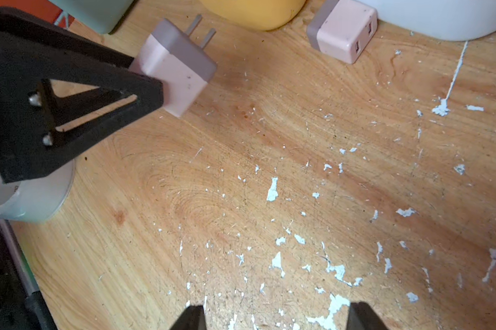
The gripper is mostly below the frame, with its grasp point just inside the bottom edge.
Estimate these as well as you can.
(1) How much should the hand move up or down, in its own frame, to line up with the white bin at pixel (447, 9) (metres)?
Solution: up: 0.087 metres
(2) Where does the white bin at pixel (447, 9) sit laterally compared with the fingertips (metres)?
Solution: right: 0.109 metres
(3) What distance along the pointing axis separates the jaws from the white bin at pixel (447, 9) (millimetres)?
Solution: ~141 millimetres
